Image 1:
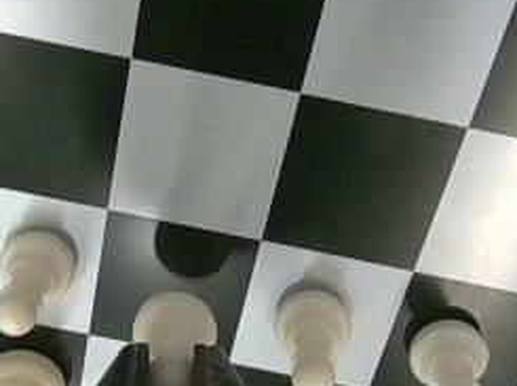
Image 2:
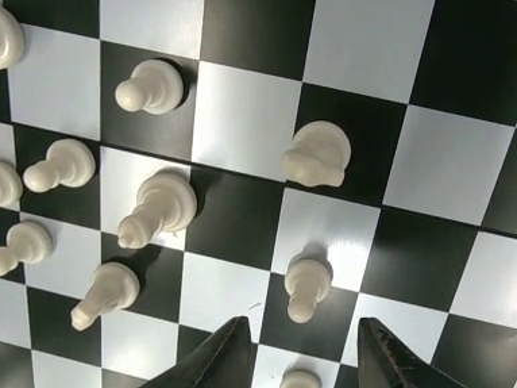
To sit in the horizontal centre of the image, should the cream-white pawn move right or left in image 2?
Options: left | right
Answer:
right
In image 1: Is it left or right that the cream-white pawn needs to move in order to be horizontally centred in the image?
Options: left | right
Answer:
right
